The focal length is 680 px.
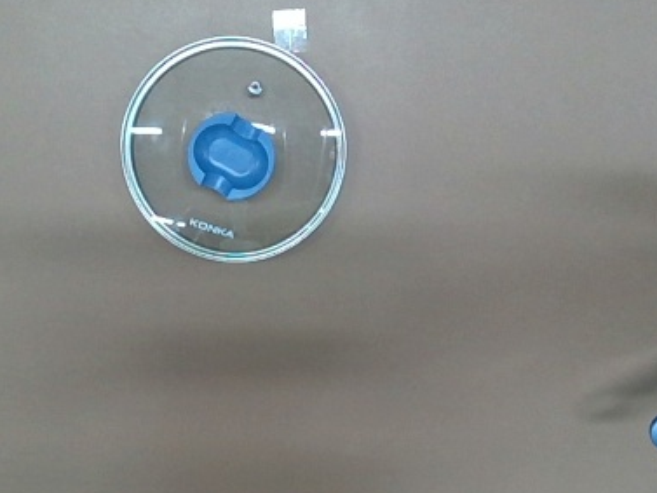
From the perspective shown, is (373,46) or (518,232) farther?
(518,232)

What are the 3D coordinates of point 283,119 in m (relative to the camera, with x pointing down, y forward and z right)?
(-0.097, 0.519, -0.035)

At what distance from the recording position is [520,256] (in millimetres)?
562

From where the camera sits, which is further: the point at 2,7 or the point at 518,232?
the point at 518,232

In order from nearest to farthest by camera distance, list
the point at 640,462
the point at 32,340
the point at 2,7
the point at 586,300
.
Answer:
the point at 2,7
the point at 32,340
the point at 586,300
the point at 640,462

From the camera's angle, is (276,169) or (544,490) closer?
(276,169)

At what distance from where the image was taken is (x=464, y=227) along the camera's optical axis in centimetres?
55.2

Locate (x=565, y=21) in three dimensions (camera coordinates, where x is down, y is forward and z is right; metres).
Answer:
(-0.170, 0.527, 0.179)

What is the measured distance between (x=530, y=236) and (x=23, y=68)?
414 mm

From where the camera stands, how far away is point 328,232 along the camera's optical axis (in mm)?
541

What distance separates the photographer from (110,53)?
0.496 m

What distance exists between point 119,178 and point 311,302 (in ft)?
0.591

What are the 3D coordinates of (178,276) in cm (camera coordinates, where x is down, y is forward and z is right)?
(2.4, 53.6, -12.0)

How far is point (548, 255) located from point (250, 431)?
29.0 cm

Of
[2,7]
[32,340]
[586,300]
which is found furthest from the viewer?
[586,300]

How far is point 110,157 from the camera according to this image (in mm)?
512

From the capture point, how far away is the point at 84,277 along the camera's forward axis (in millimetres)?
528

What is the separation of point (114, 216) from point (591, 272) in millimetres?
392

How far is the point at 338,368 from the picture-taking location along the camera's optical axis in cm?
56.6

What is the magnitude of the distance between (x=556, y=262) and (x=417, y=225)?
0.401ft

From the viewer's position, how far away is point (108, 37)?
19.44 inches

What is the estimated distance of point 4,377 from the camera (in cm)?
53.8

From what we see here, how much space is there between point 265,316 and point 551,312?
9.45 inches
